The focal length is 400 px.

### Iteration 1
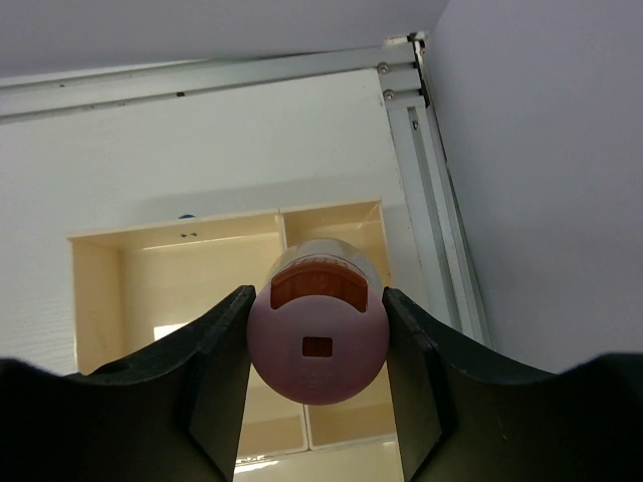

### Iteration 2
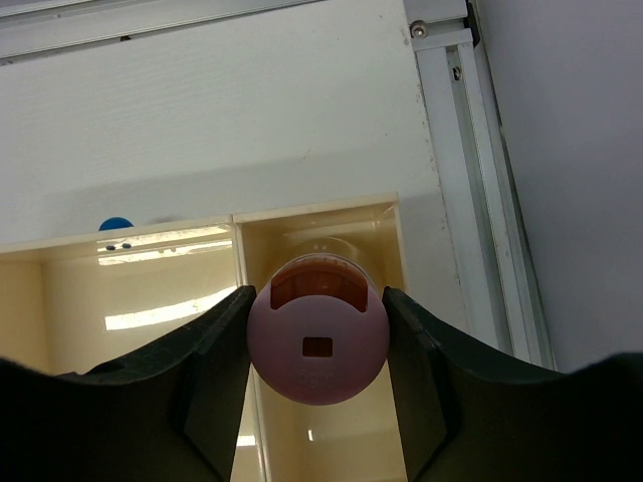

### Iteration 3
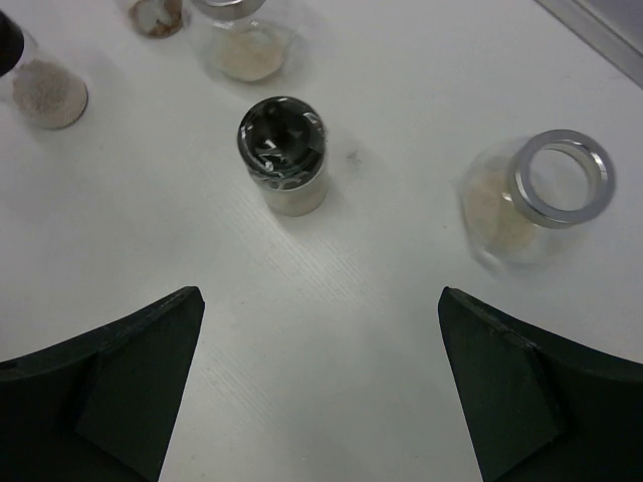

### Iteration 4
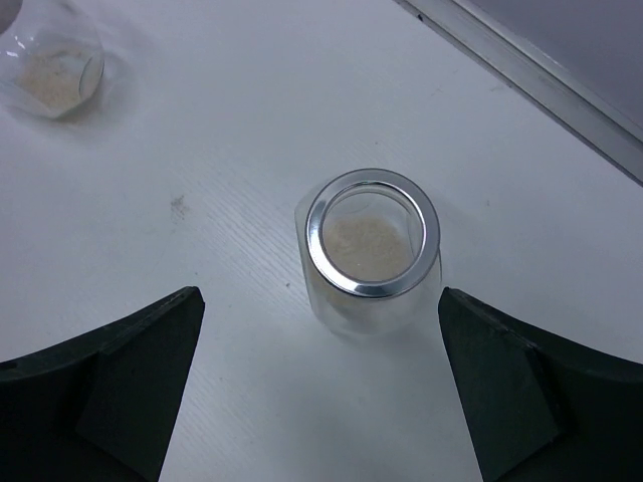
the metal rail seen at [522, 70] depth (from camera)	338 millimeters
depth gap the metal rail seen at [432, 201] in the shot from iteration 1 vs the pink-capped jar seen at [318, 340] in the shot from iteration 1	266 millimeters
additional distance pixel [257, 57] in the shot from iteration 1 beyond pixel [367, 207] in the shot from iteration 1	96 millimeters
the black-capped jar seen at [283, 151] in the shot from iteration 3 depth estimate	269 millimeters
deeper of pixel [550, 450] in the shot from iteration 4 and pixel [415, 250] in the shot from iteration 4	pixel [415, 250] in the shot from iteration 4
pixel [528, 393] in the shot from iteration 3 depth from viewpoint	82 millimeters
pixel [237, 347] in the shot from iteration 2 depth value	120 millimeters
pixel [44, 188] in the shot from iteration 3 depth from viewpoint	386 millimeters
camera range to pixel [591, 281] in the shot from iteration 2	228 millimeters
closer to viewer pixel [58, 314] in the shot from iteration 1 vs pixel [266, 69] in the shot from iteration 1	pixel [58, 314] in the shot from iteration 1
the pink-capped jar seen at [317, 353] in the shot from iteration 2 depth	119 millimeters
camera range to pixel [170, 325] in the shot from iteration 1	329 millimeters
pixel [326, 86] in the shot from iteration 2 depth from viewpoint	251 millimeters
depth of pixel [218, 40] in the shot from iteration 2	255 millimeters
